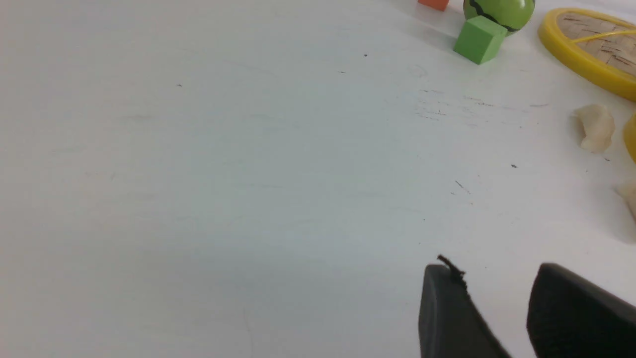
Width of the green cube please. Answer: About 1.8 in
